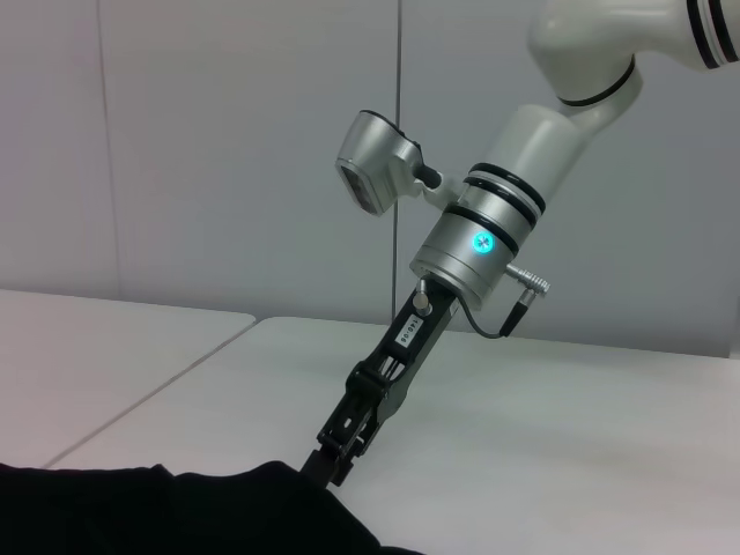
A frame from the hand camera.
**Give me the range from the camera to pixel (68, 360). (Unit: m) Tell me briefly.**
From the viewpoint of this photo, pixel (68, 360) is 0.718 meters away.

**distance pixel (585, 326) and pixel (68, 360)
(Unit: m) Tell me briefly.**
A straight line from pixel (585, 326) to pixel (68, 360) would be 0.556 meters long.

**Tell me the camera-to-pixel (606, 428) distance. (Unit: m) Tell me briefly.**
Relative to the camera, pixel (606, 428) sits at a depth of 0.574 meters.

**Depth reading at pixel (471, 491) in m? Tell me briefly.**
The distance from the camera to pixel (471, 491) is 0.480 meters.

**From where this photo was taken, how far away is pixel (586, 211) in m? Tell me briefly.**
Looking through the camera, pixel (586, 211) is about 0.767 meters away.

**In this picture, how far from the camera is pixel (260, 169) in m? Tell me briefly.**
Looking through the camera, pixel (260, 169) is about 0.845 meters away.

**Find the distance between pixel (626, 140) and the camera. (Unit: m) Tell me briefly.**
The estimated depth of pixel (626, 140) from the camera is 0.738 meters.

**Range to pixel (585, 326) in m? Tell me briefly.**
The estimated depth of pixel (585, 326) from the camera is 0.800 meters.

